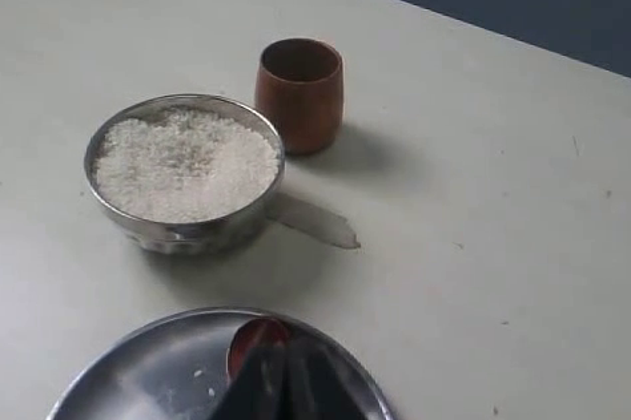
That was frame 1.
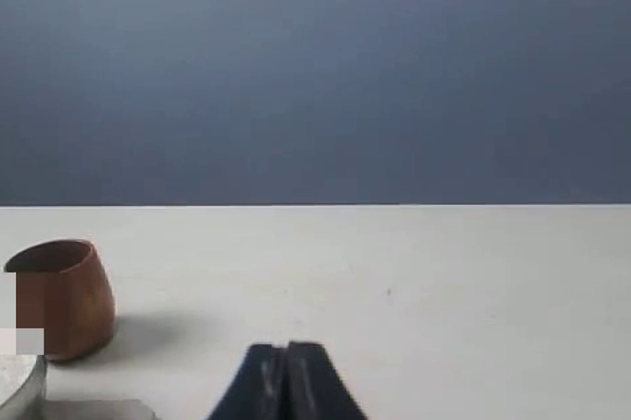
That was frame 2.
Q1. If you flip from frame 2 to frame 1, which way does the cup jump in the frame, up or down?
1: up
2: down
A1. 1

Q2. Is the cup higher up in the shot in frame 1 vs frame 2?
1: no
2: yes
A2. 2

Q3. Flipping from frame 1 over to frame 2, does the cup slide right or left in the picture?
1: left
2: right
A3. 1

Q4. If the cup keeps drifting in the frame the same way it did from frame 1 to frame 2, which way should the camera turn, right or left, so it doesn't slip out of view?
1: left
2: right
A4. 1

